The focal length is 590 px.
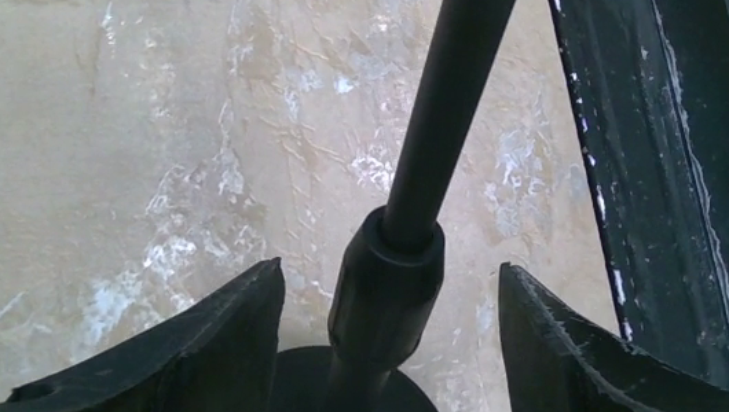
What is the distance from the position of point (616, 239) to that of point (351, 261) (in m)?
0.221

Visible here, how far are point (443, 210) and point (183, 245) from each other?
0.402 ft

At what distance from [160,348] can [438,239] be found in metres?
0.060

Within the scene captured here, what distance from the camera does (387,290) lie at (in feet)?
0.424

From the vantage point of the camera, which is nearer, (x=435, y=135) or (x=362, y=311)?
(x=435, y=135)

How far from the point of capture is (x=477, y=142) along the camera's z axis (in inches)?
11.88

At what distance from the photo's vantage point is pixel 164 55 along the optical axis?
0.924 feet

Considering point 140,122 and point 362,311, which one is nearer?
point 362,311

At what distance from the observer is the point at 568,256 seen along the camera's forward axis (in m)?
0.302

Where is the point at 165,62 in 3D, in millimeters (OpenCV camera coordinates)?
(-91, -67, 281)

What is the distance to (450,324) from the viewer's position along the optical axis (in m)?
0.287

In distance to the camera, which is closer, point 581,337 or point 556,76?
point 581,337

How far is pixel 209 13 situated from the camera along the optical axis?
288mm

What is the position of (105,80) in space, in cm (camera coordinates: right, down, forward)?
(-11.6, -5.7, 27.6)

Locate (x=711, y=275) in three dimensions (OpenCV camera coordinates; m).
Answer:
(0.191, 0.039, 0.309)

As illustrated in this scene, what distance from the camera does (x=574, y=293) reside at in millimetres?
300

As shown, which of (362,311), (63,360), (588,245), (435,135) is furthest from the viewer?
(588,245)

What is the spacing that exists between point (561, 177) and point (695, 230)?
0.271 feet

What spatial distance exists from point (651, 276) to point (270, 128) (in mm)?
213

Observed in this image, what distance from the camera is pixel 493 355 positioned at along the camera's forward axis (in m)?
0.289

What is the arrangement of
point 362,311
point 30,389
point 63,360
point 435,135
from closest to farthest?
1. point 30,389
2. point 435,135
3. point 362,311
4. point 63,360

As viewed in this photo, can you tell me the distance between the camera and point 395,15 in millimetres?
303

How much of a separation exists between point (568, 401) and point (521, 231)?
0.227 m
